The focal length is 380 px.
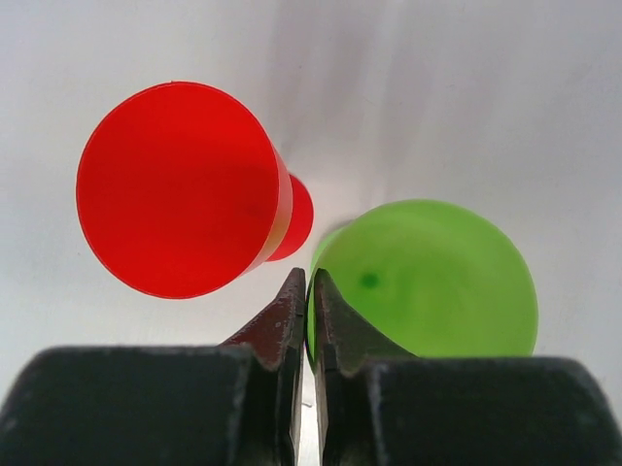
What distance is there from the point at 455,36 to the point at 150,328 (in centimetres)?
34.5

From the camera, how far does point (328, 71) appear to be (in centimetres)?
30.6

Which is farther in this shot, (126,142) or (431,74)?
(431,74)

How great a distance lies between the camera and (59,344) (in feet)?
1.091

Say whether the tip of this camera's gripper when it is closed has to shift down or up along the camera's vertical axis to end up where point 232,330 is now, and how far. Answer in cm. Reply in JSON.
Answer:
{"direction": "down", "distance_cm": 6.4}

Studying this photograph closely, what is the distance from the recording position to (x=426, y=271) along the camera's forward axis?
6.62 inches

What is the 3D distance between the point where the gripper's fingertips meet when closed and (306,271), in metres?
0.158

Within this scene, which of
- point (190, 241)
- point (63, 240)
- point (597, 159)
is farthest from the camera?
point (63, 240)

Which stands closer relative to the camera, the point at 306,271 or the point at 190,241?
the point at 190,241

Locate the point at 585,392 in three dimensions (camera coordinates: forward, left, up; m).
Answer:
(0.033, -0.024, -0.014)

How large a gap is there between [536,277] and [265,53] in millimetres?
278

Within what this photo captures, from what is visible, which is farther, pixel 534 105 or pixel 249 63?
pixel 249 63

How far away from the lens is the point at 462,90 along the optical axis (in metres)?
0.293

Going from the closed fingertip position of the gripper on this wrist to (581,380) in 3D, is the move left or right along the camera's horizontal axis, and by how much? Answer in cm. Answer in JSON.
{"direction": "right", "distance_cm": 2.6}

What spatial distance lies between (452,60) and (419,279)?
0.684 feet

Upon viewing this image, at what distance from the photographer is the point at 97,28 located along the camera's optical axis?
33.1 cm

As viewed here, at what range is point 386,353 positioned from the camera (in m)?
0.075

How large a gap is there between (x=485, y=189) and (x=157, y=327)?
0.289 m

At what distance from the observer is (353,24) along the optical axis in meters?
0.304

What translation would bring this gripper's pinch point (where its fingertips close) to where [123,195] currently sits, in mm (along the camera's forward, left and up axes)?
(8, 77, 32)

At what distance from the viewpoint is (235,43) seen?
0.316m

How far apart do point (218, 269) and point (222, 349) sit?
0.113 meters

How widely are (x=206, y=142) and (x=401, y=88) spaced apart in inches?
7.95

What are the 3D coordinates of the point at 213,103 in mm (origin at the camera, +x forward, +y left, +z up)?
(149, 40, 51)

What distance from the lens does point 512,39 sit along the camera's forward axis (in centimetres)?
28.9

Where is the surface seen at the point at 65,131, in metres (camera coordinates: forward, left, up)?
(0.334, 0.221, 0.090)

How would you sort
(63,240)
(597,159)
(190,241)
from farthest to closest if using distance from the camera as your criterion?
(63,240)
(597,159)
(190,241)
